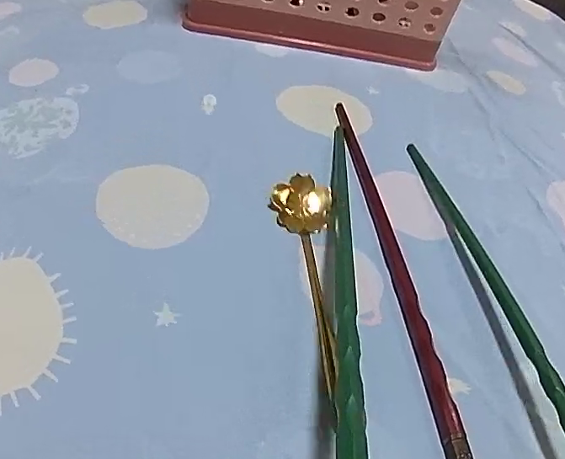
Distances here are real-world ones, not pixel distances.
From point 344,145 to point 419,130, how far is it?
0.180 feet

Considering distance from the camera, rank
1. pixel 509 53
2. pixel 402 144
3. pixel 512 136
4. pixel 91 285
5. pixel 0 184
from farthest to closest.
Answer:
1. pixel 509 53
2. pixel 512 136
3. pixel 402 144
4. pixel 0 184
5. pixel 91 285

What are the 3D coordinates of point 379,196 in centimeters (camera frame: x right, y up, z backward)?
(4.5, 1.6, -24.3)

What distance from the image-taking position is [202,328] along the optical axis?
181 mm

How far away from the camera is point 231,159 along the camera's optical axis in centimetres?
24.8

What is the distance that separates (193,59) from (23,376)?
0.220 meters

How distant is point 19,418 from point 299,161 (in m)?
0.170

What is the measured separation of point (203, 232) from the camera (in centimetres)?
21.2

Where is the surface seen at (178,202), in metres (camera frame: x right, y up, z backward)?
(-0.045, 0.013, -0.222)

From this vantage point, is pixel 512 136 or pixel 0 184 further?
pixel 512 136

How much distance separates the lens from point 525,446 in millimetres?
164

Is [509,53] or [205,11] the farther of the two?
[509,53]

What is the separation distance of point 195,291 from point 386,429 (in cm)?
8.6

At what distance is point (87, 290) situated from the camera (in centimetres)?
18.5

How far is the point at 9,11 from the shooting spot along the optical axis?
1.147ft

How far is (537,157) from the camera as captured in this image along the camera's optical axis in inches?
12.01

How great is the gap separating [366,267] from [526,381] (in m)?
0.081

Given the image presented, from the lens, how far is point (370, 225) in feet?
0.757

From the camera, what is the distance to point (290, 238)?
21.7cm

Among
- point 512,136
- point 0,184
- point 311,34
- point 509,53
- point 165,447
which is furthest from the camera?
point 509,53

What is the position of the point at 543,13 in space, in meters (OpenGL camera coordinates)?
(0.302, 0.285, -0.545)

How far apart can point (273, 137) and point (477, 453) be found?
179mm
